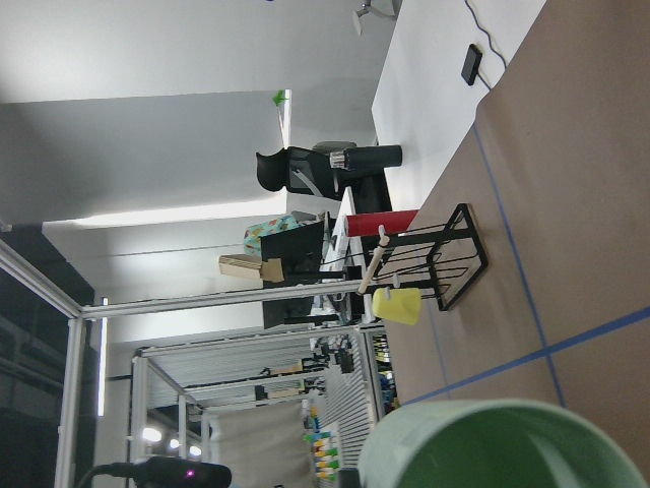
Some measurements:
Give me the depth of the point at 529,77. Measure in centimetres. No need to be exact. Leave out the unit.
66

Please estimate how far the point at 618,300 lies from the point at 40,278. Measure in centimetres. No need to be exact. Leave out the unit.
117

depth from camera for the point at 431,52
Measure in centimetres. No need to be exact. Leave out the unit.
123

